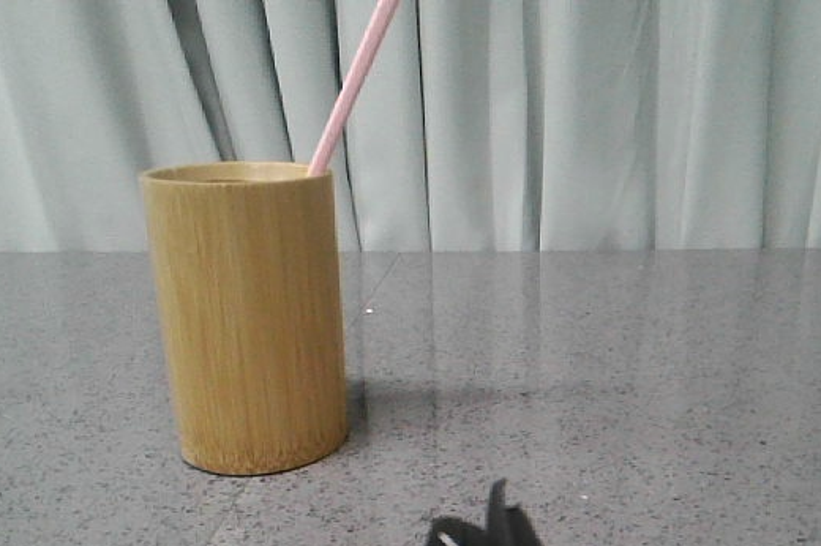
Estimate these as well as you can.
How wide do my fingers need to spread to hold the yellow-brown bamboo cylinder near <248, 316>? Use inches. 3.1 inches
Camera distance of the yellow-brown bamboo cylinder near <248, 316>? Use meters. 0.325 meters
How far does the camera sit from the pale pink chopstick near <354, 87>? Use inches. 13.0 inches
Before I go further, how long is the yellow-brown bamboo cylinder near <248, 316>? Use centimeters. 15.0 centimeters
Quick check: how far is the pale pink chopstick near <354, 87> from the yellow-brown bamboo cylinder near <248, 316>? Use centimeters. 10.7 centimeters
